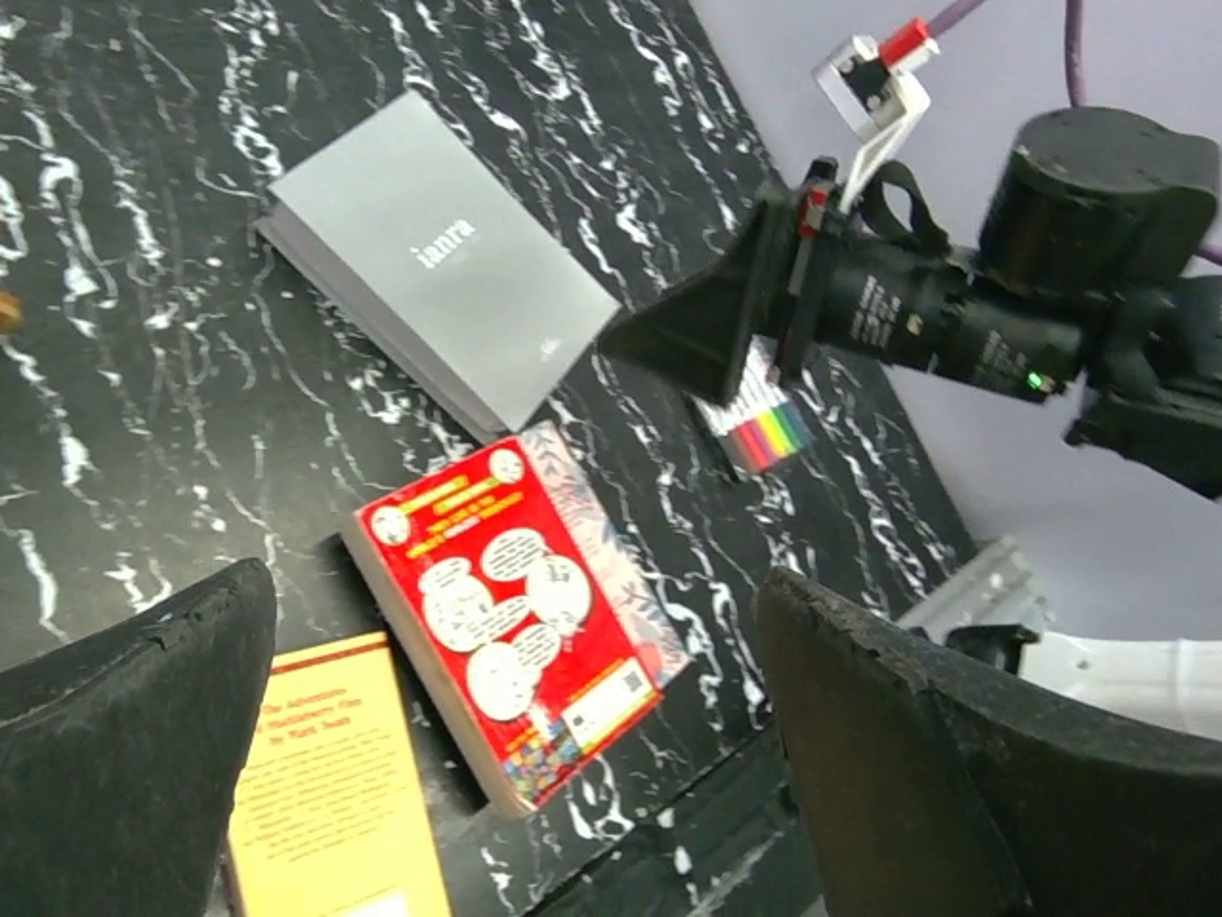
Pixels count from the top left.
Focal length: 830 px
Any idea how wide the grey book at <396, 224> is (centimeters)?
The grey book at <396, 224> measures 22.1 centimeters across.
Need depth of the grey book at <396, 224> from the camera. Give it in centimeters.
Relative to the camera, the grey book at <396, 224> sits at a depth of 55.4 centimeters.
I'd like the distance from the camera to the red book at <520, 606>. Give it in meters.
The red book at <520, 606> lies at roughly 0.504 meters from the camera.
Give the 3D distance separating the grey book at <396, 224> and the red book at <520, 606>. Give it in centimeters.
The direct distance between the grey book at <396, 224> and the red book at <520, 606> works out to 26.6 centimeters.
